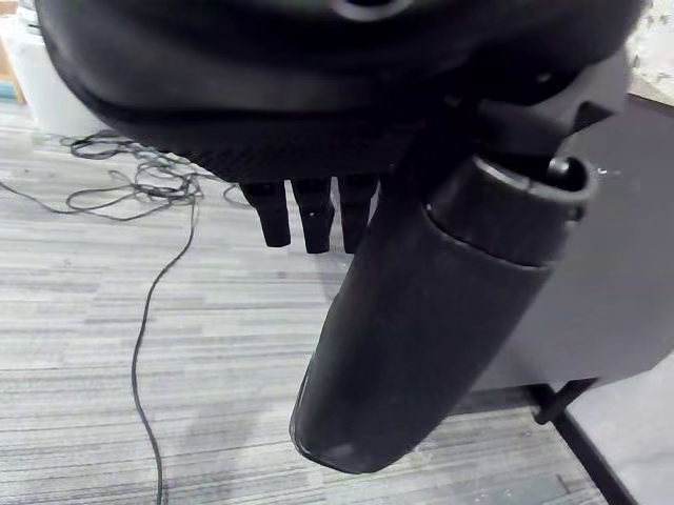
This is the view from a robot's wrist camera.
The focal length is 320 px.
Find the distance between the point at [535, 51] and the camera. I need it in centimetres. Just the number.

4.6

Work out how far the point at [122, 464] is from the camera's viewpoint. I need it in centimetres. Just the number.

54.1

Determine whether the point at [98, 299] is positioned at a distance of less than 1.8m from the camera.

yep

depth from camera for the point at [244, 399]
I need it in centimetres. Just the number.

67.8

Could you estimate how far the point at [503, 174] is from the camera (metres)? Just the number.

0.056

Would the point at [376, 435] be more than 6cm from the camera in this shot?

yep

